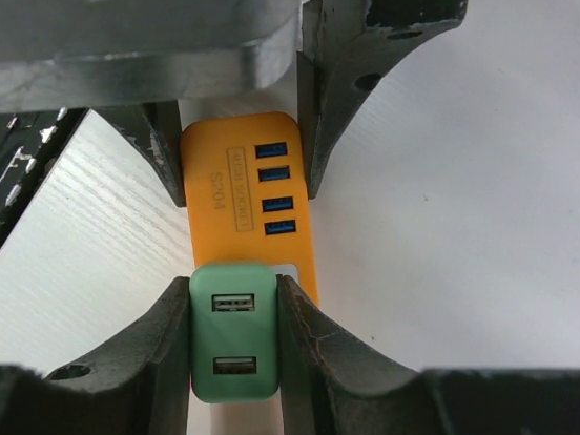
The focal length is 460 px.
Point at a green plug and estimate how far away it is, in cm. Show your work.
Pixel: (230, 288)
Opposite edges: (232, 263), (234, 401)
Size in pixels = √((234 − 232)² + (401 − 263)²) = 138 px
True size ≈ 4.1 cm
Depth = focal length × true size / size in pixels = 460 × 4.1 / 138 = 13.7 cm
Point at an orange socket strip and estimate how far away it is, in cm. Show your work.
Pixel: (243, 152)
Opposite edges: (189, 219), (308, 205)
Size in pixels = √((308 − 189)² + (219 − 205)²) = 120 px
True size ≈ 4.8 cm
Depth = focal length × true size / size in pixels = 460 × 4.8 / 120 = 18.4 cm
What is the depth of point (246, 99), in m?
0.21
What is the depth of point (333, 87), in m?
0.13
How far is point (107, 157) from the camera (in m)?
0.21
